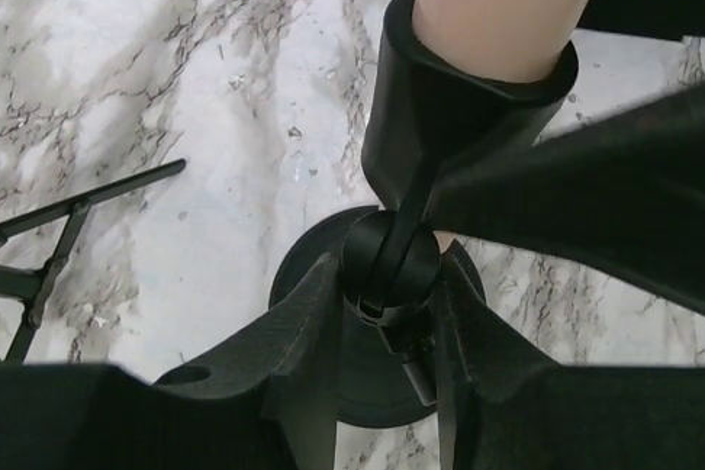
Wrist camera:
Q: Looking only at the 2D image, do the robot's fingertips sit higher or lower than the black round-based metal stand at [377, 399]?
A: higher
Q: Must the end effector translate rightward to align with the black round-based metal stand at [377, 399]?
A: no
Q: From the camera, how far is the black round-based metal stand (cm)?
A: 28.1 cm
